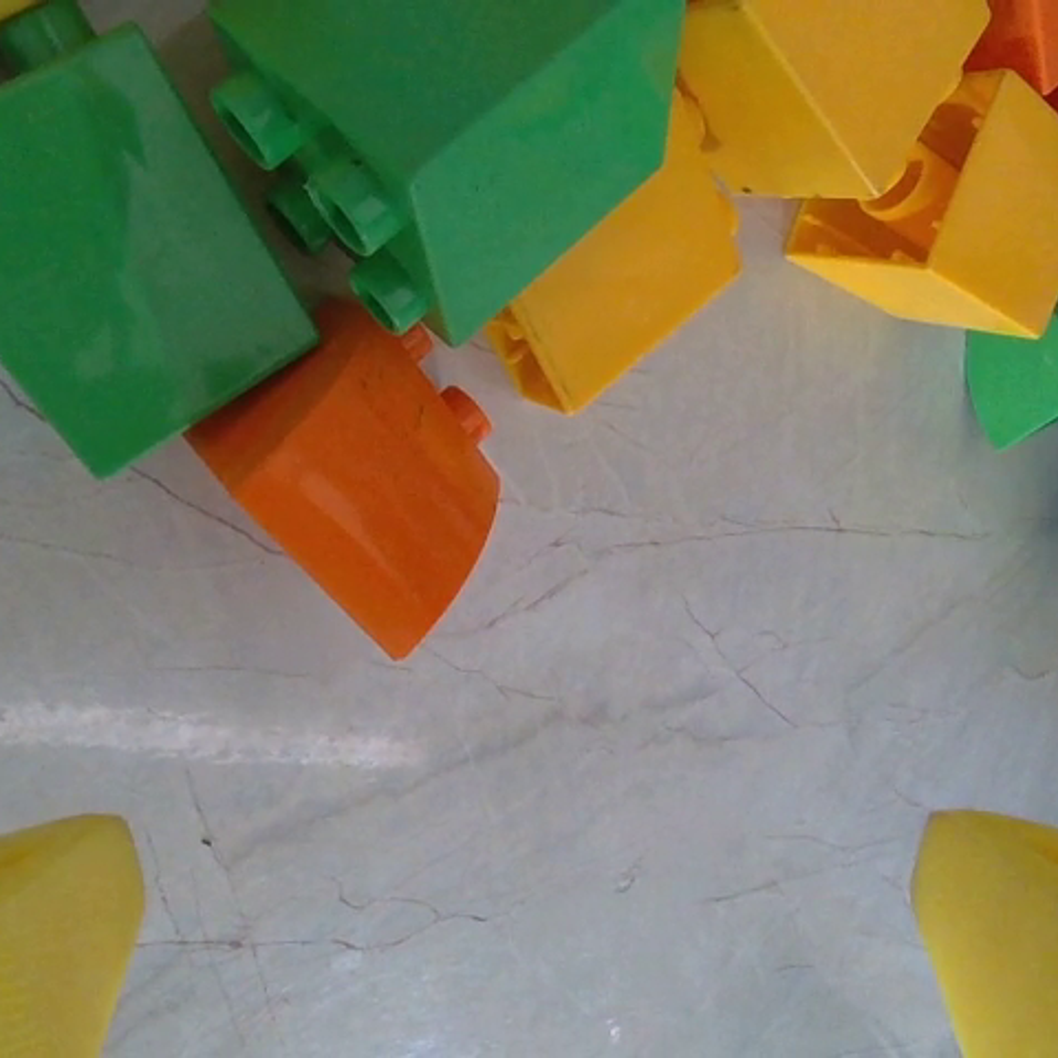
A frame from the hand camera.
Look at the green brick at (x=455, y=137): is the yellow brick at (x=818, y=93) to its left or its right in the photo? right
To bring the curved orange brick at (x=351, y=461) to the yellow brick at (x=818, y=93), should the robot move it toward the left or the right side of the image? right
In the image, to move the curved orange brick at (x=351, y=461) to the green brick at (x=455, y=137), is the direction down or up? up
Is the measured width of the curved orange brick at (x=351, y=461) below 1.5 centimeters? no
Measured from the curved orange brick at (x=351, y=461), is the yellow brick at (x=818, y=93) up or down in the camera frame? up
